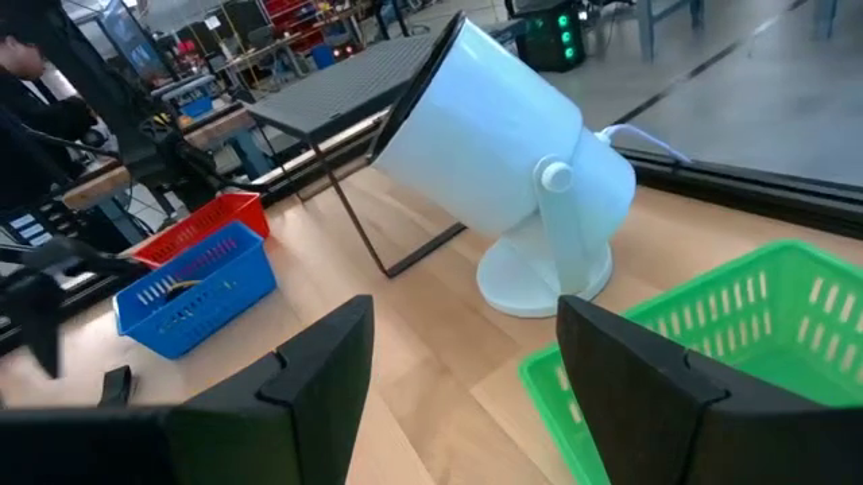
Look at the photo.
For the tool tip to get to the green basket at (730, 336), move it 144 millimetres right, 69 millimetres down and 98 millimetres forward.
